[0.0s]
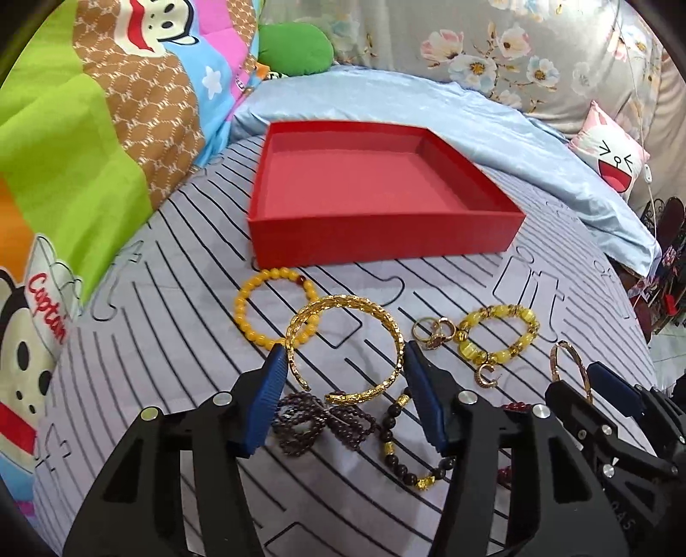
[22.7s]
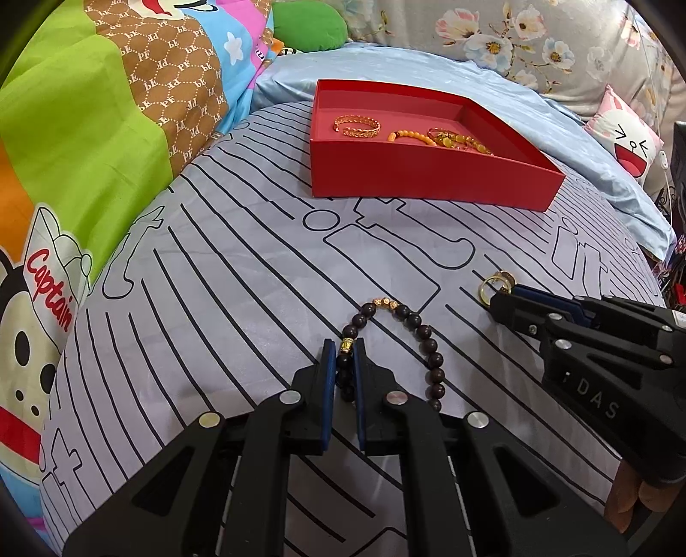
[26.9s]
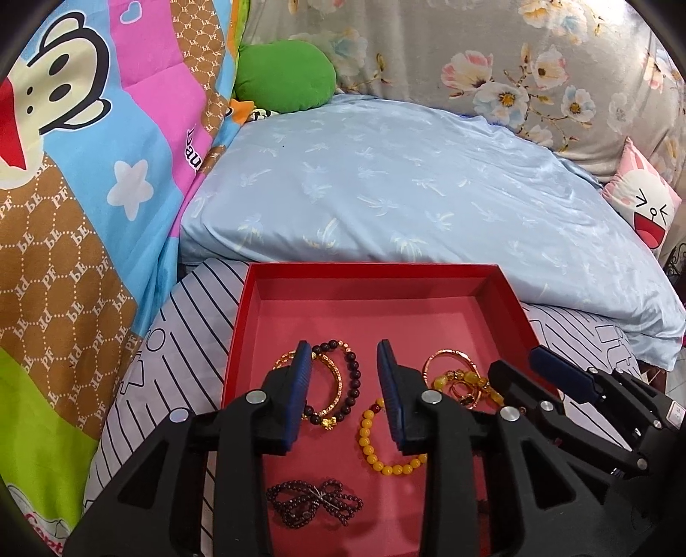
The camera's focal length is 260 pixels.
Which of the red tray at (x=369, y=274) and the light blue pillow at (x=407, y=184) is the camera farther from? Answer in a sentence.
For the red tray at (x=369, y=274) versus the light blue pillow at (x=407, y=184), the deeper object is the light blue pillow.
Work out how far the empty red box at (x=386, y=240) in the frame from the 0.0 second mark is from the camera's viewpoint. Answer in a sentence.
The distance between the lens and the empty red box at (x=386, y=240) in the frame from the 0.0 second mark is 7.8 inches.
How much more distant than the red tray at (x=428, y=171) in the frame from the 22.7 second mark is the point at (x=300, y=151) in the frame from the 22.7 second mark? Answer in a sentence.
Subtracting the depth of the red tray at (x=428, y=171) in the frame from the 22.7 second mark from that of the point at (x=300, y=151) in the frame from the 22.7 second mark gives 2.5 inches.
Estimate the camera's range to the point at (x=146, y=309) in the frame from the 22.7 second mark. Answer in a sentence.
The point at (x=146, y=309) in the frame from the 22.7 second mark lies at roughly 5.2 inches from the camera.
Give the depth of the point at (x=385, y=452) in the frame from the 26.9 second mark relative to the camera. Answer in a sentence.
The point at (x=385, y=452) in the frame from the 26.9 second mark lies at roughly 6.3 inches from the camera.
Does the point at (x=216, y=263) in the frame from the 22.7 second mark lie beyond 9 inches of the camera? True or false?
false
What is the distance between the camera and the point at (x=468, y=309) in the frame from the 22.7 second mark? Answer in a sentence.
In camera coordinates, the point at (x=468, y=309) in the frame from the 22.7 second mark has a depth of 5.7 inches.
